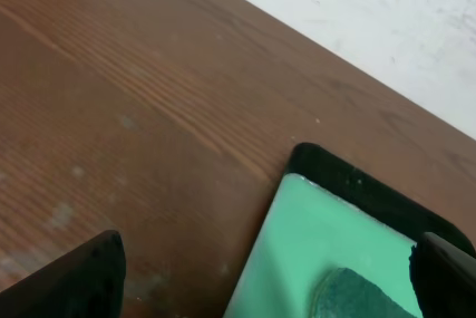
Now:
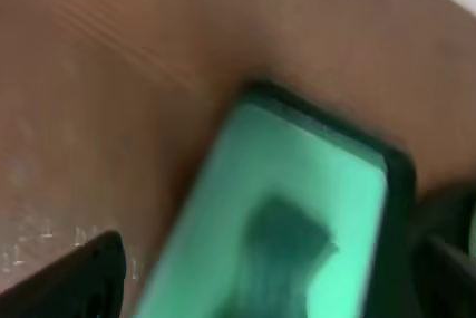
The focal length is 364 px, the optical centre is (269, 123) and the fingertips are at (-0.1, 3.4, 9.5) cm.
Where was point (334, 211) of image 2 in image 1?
[394, 287]
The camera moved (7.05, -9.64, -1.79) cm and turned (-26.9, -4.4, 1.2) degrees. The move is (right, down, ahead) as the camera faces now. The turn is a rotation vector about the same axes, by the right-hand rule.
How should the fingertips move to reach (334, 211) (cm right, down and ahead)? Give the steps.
In image 1: (394, 287)
Lens distortion: small
Without the rotation = (394, 287) rotated by (26.9, 4.4, -1.2) degrees = (415, 105)
Disparity in y = 105 − 211 = -106 px
Pixels from centre = 105 − 123 = -18 px
Depth = (focal length × move down − pixels from centre × move ahead) / disparity = (364 × (-9.64) − (-18) × (-1.79)) / (-106) = (-3508.96 − 32.22) / (-106) = -3541.18 / (-106) = 33.4 cm
Right of the camera = (x − centre x) × depth / focal length = (334 − 269) × 33.4 / 364 = 6.0 cm
Down from the camera = (y − centre y) × depth / focal length = (211 − 123) × 33.4 / 364 = 8.1 cm
Offset = (right, down, depth) − fingertips = (6.0, 8.1, 33.4) − (-0.1, 3.4, 9.5) = (6.1, 4.7, 23.9) cm
If I closed now, would that point be between the fingertips? no
